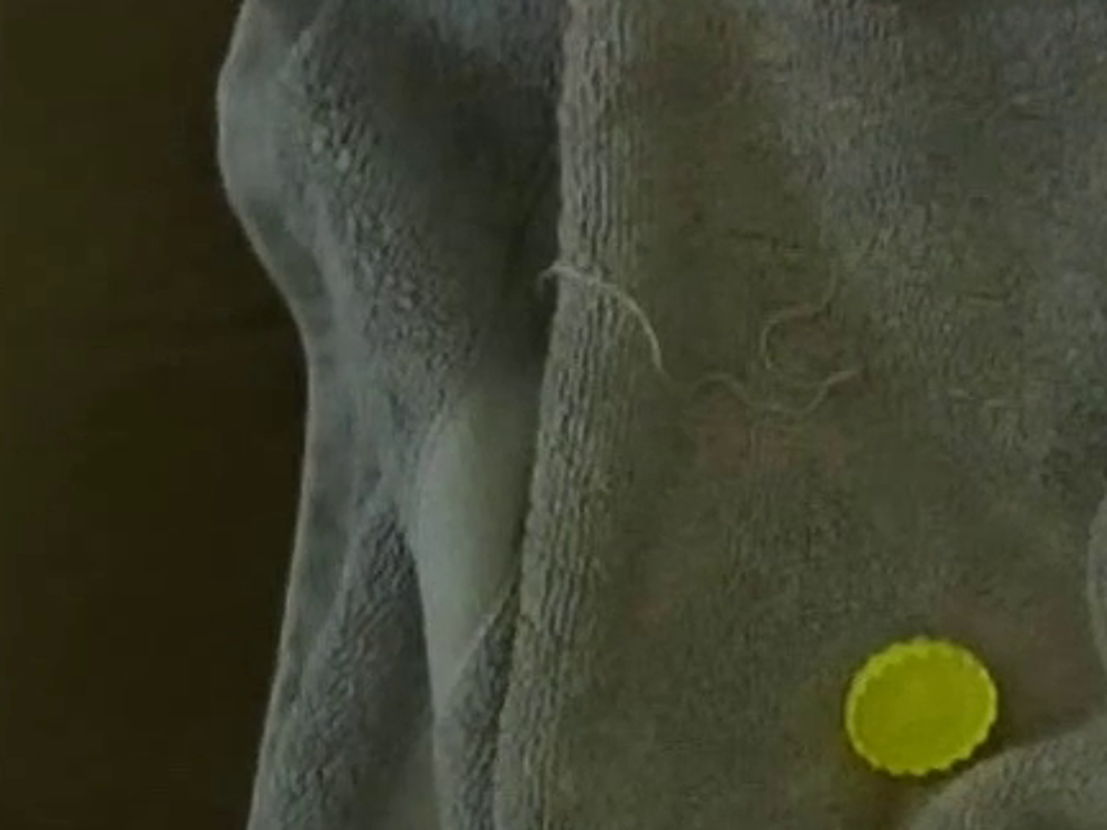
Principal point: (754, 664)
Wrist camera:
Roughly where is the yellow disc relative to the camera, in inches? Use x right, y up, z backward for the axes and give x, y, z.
(1.3, -0.2, -15.2)
